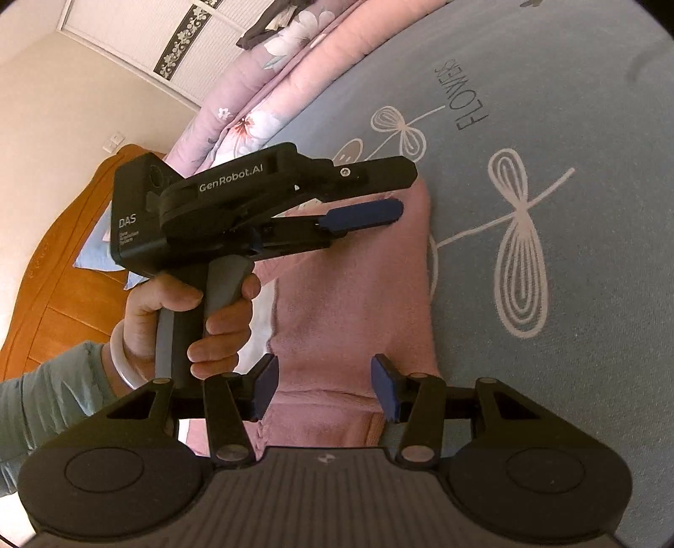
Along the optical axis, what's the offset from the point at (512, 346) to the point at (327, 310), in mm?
Around 104 mm.
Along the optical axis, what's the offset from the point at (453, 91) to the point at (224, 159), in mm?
Around 533 mm.
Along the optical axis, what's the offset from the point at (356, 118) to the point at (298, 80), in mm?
Around 185 mm.
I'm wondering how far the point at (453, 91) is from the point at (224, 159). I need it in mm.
Around 682 mm.
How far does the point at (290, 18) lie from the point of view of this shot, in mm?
Around 446 mm.
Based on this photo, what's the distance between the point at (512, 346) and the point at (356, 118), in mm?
Around 356 mm.
